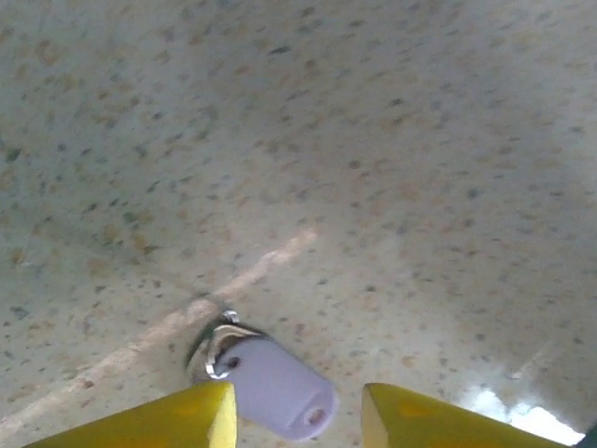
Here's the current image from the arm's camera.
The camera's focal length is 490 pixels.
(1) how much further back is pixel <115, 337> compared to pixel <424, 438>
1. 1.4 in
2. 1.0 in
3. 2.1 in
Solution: 3
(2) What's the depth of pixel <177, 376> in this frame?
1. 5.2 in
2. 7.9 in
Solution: 1
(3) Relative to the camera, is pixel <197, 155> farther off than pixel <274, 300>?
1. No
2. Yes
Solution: 1
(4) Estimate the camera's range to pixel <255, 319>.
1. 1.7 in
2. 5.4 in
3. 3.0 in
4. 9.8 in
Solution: 2
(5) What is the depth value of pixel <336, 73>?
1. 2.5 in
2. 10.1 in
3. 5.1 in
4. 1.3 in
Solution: 3
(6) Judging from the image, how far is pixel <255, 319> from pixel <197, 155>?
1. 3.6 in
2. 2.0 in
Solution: 2
